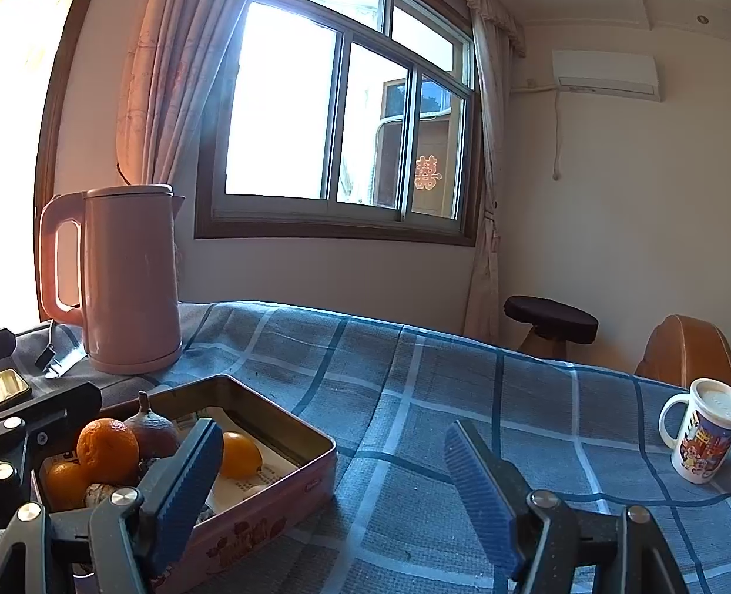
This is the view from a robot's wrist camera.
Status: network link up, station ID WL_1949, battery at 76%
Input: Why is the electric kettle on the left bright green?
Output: It isn't green; it's pink.
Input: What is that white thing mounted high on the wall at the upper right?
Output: It is a wall-mounted air conditioner.
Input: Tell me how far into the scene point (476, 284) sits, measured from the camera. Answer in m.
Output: 2.39 meters
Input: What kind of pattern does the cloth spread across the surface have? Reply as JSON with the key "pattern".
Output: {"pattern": "plaid"}
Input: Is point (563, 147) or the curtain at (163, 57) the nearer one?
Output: the curtain at (163, 57)
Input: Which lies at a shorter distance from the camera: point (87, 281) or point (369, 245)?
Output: point (87, 281)
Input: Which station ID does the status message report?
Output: WL_1949
